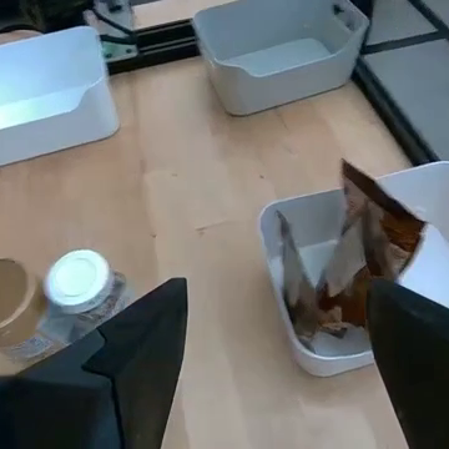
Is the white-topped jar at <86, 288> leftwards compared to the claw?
Yes.
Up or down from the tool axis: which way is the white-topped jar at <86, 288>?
Down.
